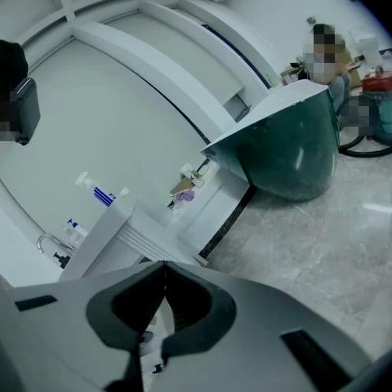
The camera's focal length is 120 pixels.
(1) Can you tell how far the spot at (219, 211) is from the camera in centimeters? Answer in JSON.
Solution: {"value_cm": 95.5}
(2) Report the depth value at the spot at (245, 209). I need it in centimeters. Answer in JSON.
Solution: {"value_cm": 105.4}
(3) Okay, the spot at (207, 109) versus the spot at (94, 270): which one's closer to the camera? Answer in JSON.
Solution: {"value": "spot at (94, 270)"}
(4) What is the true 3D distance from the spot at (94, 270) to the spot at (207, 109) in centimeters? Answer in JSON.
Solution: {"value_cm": 111.7}
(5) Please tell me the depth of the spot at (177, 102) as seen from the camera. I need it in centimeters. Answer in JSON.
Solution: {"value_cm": 88.4}
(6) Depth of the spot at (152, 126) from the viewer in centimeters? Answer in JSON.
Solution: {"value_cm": 86.4}
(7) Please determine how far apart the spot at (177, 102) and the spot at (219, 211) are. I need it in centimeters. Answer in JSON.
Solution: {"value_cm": 94.1}
